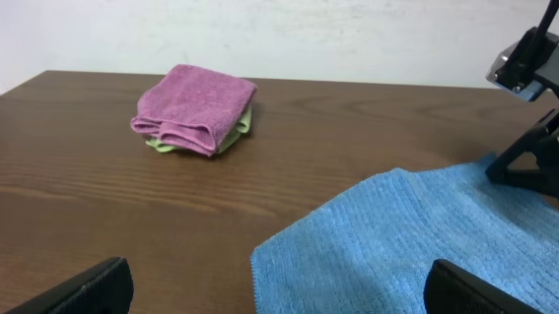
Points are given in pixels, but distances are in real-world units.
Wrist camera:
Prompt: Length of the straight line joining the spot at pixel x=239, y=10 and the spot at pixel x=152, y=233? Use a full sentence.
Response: distance from the spot at pixel x=239, y=10 to the spot at pixel x=152, y=233 is roughly 432 mm

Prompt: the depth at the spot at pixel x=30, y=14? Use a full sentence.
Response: The scene depth at the spot at pixel x=30, y=14 is 620 mm.

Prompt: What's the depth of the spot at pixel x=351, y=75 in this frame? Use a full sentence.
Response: The camera is separated from the spot at pixel x=351, y=75 by 616 mm.

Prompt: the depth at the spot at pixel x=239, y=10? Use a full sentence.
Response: The spot at pixel x=239, y=10 is at a depth of 573 mm.

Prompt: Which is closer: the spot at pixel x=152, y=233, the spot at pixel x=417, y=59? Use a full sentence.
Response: Checking the spot at pixel x=152, y=233 against the spot at pixel x=417, y=59, the one with less depth is the spot at pixel x=152, y=233.

